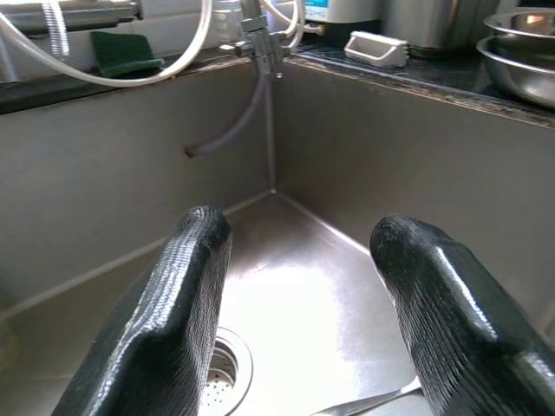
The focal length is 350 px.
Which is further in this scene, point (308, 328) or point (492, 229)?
point (308, 328)

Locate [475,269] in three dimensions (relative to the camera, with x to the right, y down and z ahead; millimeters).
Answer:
(38, 12, 67)

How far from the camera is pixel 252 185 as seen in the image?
58.1 centimetres

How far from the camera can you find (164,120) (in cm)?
43.4

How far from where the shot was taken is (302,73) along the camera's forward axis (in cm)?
44.4

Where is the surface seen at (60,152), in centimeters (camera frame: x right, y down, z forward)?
(-23.9, -6.0, 37.5)

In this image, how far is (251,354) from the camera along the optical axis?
1.253ft

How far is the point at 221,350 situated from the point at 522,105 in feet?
1.228

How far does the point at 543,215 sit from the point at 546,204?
10 mm

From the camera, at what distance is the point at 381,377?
350mm

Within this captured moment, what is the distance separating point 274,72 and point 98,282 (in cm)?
34.9

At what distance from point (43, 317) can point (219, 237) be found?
1.452ft

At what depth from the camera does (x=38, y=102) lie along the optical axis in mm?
342

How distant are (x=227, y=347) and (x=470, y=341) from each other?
0.368 metres

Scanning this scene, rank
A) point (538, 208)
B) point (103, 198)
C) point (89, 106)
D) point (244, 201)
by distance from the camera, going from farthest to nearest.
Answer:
point (244, 201)
point (103, 198)
point (89, 106)
point (538, 208)

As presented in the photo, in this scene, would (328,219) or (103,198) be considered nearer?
(103,198)

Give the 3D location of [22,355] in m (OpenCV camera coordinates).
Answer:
(-0.282, 0.162, 0.377)

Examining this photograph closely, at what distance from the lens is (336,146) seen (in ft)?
1.467

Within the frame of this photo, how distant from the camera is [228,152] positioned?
1.696 feet

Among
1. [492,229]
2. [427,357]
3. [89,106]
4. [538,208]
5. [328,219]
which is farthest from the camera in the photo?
[328,219]

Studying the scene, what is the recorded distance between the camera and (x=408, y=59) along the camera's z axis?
408 mm

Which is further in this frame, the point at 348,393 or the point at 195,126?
the point at 195,126

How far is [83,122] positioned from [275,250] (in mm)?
290
